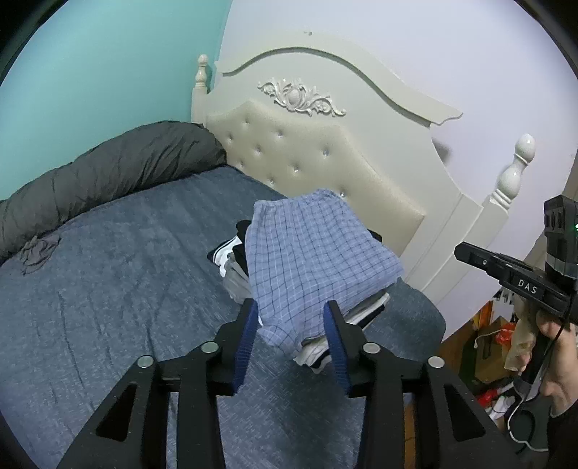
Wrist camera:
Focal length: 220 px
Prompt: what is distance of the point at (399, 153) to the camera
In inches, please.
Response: 20.0

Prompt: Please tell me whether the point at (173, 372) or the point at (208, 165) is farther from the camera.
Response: point at (208, 165)

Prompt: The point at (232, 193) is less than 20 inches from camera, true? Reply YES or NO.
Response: NO

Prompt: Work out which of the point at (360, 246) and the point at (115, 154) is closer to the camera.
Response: point at (360, 246)

